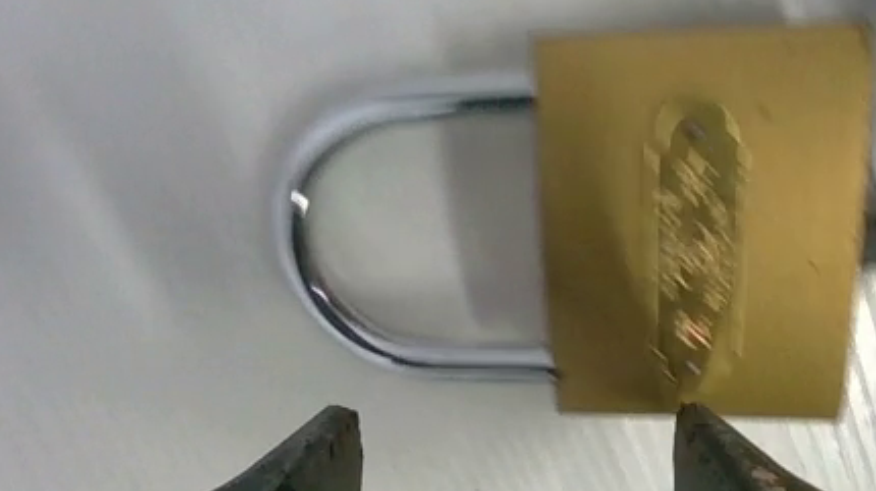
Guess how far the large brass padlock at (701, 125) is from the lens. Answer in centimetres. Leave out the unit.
13.3

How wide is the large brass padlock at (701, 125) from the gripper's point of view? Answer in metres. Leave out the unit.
0.062

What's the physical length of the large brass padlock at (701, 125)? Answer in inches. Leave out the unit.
4.0

